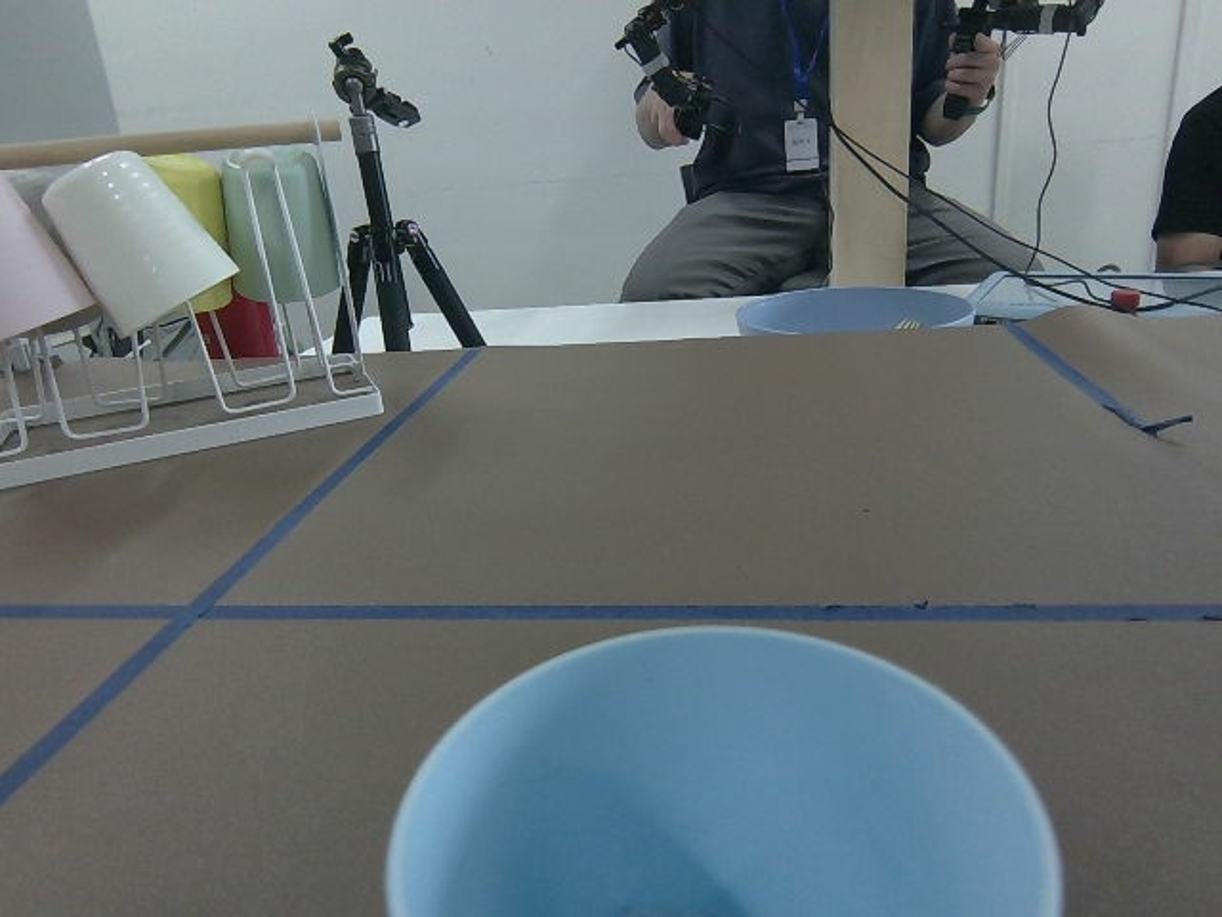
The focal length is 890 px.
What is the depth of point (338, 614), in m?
0.331
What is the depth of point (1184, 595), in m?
0.297
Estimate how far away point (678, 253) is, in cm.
144.1
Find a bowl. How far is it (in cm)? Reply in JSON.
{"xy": [711, 772], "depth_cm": 14.3}
